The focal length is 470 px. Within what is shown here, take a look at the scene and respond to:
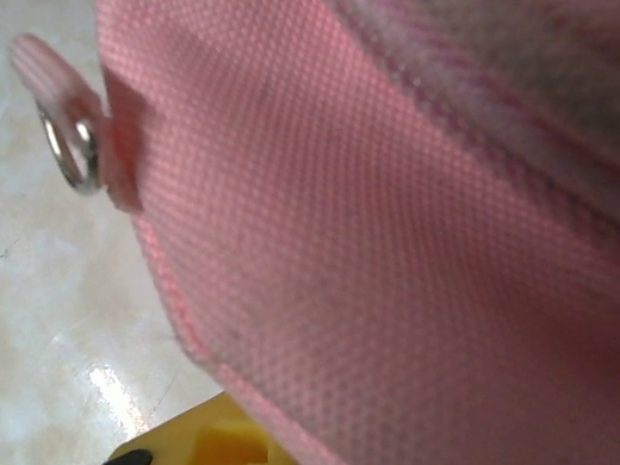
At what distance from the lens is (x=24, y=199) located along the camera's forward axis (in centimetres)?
15.9

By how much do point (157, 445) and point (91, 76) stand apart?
15.1 cm

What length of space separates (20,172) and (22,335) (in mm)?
59

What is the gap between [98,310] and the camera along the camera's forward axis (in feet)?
0.465

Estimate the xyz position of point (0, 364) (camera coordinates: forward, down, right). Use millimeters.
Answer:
(140, 40, -94)

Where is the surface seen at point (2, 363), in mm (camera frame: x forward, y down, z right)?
(140, 40, -93)

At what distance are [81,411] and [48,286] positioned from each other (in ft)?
0.134

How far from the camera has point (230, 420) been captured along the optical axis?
0.238 feet

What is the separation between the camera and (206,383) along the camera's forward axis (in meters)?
0.130

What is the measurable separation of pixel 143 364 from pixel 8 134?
0.340ft

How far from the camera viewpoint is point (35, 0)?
0.191m

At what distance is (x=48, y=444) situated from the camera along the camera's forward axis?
130 mm

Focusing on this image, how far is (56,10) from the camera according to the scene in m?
0.187

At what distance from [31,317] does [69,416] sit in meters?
0.034

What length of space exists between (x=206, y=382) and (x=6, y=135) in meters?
0.120

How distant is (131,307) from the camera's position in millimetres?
141

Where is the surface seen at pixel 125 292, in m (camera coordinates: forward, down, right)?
(0.142, 0.018, -0.056)

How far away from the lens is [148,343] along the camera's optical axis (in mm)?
136
